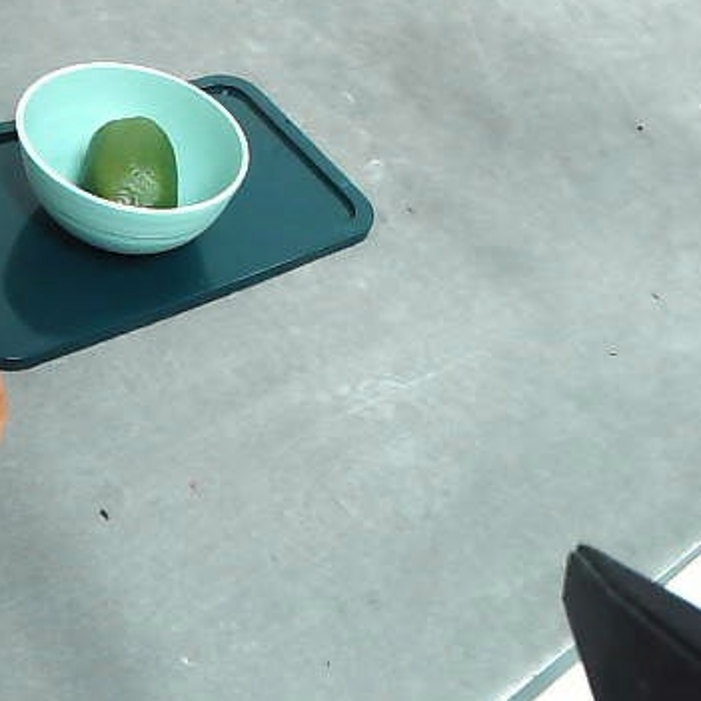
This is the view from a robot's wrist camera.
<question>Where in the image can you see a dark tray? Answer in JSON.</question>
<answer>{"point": [262, 226]}</answer>
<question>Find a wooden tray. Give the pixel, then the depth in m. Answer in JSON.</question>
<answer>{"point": null, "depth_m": null}</answer>
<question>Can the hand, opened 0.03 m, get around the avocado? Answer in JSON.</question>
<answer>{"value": false}</answer>
